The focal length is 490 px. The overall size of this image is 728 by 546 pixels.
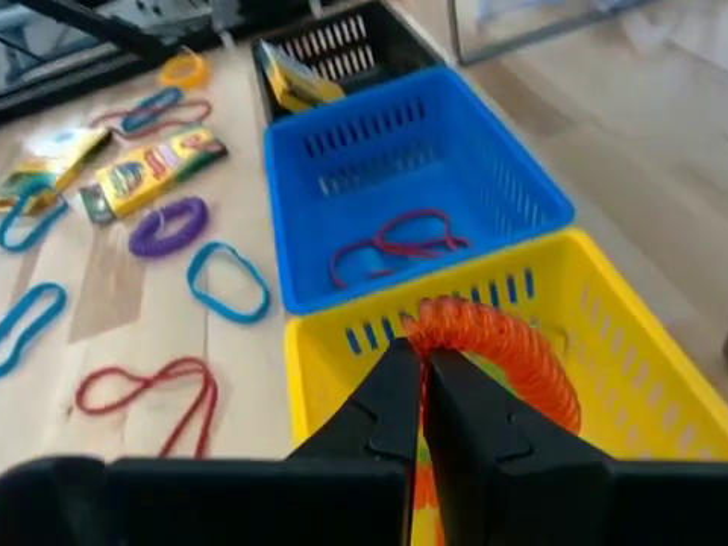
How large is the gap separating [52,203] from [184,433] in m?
0.289

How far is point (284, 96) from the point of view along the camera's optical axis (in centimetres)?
30.6

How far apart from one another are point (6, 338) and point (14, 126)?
0.376 metres

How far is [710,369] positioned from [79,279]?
357mm

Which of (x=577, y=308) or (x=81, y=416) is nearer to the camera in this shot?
(x=577, y=308)

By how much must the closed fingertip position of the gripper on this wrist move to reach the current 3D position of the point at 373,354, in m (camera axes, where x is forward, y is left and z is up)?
(0.083, 0.008, -0.013)

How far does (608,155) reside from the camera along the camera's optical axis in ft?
0.926

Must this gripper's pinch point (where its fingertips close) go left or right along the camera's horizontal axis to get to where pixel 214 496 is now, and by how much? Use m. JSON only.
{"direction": "left", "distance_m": 0.023}

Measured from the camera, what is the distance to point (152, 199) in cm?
37.8

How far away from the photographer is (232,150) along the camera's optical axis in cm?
39.8

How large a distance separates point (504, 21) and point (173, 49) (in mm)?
369

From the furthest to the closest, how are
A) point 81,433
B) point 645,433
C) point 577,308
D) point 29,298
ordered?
point 29,298 → point 81,433 → point 577,308 → point 645,433

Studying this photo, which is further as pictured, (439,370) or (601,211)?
(601,211)

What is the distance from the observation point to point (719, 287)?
8.22 inches

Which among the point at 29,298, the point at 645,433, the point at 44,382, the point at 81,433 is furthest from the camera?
the point at 29,298

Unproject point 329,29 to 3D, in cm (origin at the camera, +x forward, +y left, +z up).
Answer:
(40.0, 2.8, 19.8)

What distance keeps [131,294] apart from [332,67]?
247 millimetres

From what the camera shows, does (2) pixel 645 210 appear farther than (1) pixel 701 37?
No

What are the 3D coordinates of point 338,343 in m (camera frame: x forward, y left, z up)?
(0.185, 0.009, -0.026)

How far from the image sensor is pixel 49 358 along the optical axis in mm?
287

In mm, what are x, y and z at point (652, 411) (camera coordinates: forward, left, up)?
(150, -90, -43)

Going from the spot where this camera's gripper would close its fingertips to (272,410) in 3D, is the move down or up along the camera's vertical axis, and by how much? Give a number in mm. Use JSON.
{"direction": "down", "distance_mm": 44}

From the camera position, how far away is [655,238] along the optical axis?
23.4cm

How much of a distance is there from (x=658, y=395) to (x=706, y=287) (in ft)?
0.310

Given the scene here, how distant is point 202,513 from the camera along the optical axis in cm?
3.5

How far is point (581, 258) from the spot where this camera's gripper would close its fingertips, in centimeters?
9.1

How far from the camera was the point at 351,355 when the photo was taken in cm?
19.0
